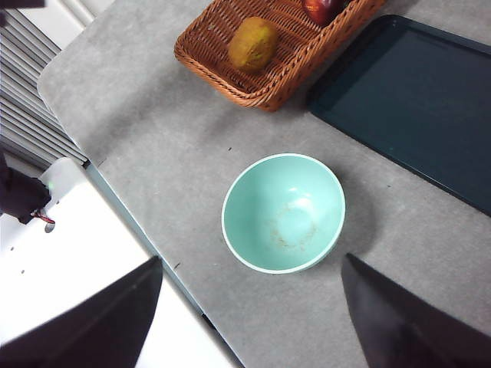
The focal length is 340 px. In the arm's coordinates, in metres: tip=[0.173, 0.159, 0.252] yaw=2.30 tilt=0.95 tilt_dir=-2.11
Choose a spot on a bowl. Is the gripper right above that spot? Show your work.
Bowl: pixel (284, 208)
Spot straight below the gripper: (349, 337)
Offset right in the picture ≈ -0.052 m
Offset up in the picture ≈ 0.128 m
Picture right, in the arm's axes = (cos(yaw), sin(yaw)) = (cos(2.30), sin(2.30)) = (-0.666, 0.746)
Picture up, in the arm's axes = (-sin(yaw), cos(yaw)) = (-0.746, -0.666)
Move = offset right · picture right + offset up · picture up = -0.052 · (-0.666, 0.746) + 0.128 · (-0.746, -0.666) = (-0.061, -0.124) m
Goal = tip + move = (0.173, 0.159) + (-0.061, -0.124) = (0.112, 0.035) m
Length of the move = √((-0.061)² + (-0.124)²) = 0.138 m
Lined up (within 0.02 m)? 0.138 ≥ 0.02, so no
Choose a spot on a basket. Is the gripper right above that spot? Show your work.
Basket: pixel (273, 84)
Spot straight below the gripper: (349, 337)
Offset right in the picture ≈ -0.039 m
Offset up in the picture ≈ 0.246 m
Picture right, in the arm's axes = (cos(yaw), sin(yaw)) = (cos(2.30), sin(2.30)) = (-0.666, 0.746)
Picture up, in the arm's axes = (-sin(yaw), cos(yaw)) = (-0.746, -0.666)
Move = offset right · picture right + offset up · picture up = -0.039 · (-0.666, 0.746) + 0.246 · (-0.746, -0.666) = (-0.158, -0.193) m
Goal = tip + move = (0.173, 0.159) + (-0.158, -0.193) = (0.015, -0.034) m
Length of the move = √((-0.158)² + (-0.193)²) = 0.249 m
Lined up (within 0.02 m)? 0.249 ≥ 0.02, so no
